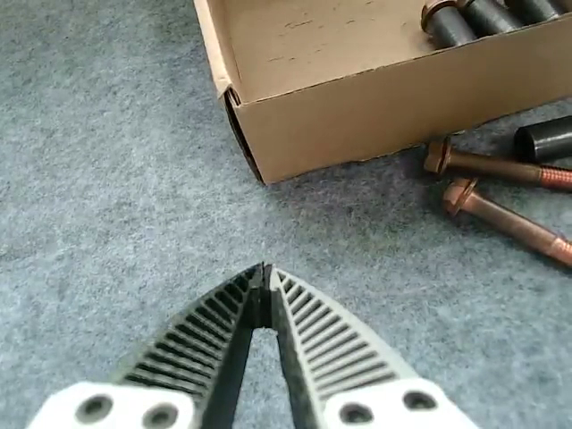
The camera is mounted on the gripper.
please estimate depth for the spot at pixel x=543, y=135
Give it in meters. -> 0.171 m
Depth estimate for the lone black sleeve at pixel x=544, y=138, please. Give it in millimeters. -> 170 mm
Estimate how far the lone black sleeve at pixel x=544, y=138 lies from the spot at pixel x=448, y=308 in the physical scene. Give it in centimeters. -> 8.3 cm
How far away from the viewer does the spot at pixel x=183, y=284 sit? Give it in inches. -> 7.2 in
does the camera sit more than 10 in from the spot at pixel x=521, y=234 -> no
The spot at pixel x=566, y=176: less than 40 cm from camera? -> yes
